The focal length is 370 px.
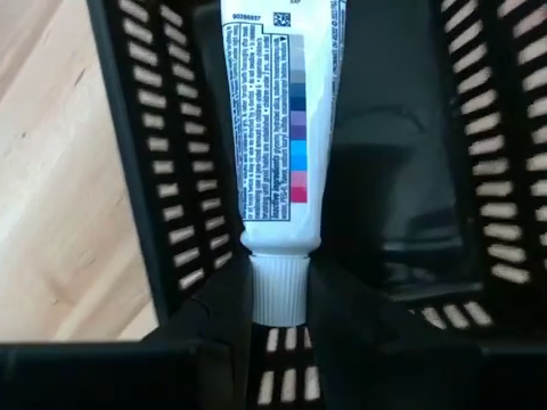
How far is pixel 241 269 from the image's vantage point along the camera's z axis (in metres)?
0.09

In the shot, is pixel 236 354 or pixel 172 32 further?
pixel 172 32

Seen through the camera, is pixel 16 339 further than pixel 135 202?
Yes

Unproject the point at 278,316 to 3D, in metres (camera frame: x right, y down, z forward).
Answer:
(0.001, 0.028, 0.094)

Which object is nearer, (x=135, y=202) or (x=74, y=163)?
(x=135, y=202)

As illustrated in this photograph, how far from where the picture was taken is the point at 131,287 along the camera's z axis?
153mm

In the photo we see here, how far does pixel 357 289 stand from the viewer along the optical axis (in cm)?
8.1

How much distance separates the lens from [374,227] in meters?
0.14

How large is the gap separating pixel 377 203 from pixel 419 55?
53 mm

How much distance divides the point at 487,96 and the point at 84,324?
0.17 meters

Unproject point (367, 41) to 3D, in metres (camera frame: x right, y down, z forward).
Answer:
(0.033, -0.058, 0.133)

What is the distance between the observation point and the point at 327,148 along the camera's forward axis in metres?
0.10

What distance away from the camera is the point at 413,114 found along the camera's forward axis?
0.13m

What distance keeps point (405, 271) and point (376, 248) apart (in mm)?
13

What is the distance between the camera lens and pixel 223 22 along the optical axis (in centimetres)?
9.9

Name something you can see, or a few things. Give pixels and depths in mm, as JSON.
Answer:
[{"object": "black basket", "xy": [494, 181], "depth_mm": 118}, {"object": "white toothpaste tube", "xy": [275, 125], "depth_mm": 95}]

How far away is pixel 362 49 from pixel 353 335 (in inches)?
4.13

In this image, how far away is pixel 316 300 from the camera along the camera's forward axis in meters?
0.09
